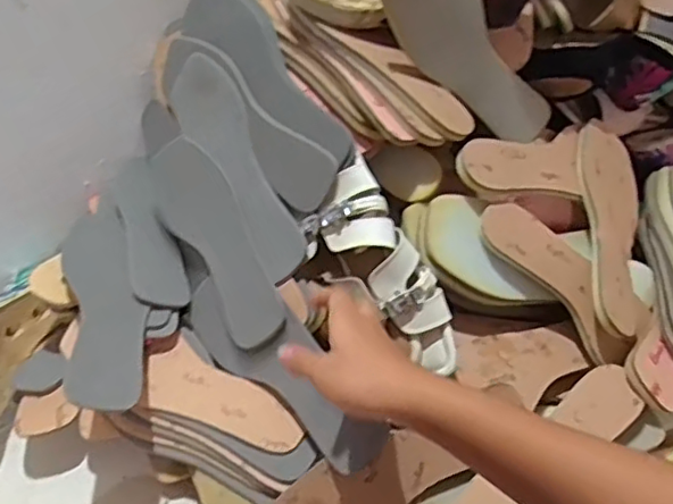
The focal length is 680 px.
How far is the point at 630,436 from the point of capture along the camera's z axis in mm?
586

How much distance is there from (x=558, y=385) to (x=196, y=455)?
338mm

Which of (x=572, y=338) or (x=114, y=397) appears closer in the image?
(x=114, y=397)

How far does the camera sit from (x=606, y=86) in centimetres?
76.3

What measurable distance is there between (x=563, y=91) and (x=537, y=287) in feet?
0.72

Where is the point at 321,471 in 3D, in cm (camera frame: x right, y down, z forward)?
(-1.3, 18.2, 56.3)

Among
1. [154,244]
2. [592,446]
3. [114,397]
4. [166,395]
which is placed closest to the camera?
[592,446]

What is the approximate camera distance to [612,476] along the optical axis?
0.36 meters

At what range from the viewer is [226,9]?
661 mm

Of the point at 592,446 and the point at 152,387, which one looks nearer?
the point at 592,446

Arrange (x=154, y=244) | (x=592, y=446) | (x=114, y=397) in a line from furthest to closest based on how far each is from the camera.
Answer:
(x=154, y=244)
(x=114, y=397)
(x=592, y=446)

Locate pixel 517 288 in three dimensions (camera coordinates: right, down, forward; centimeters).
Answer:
(16.9, 3.4, 63.1)

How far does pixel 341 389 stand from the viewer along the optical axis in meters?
0.43

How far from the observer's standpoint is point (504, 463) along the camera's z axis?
380mm

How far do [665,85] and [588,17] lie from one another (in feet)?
0.36

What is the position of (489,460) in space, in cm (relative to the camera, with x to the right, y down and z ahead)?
(8.7, 11.8, 38.6)

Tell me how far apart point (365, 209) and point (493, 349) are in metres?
0.18

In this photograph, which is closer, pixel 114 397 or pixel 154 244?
pixel 114 397

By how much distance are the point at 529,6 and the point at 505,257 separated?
0.849 ft

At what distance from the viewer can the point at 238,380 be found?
61.6cm

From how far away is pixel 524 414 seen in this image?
38.3 cm

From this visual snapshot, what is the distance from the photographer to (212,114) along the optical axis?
2.205ft

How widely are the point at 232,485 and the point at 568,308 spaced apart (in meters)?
0.34
